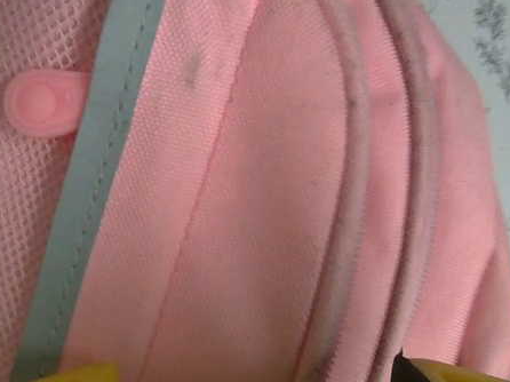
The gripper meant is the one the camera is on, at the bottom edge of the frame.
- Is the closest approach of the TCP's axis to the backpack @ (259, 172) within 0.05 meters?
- Yes.
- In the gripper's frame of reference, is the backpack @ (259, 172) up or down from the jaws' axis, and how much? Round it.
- 4 centimeters up.
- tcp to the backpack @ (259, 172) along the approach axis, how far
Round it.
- 2 centimeters.
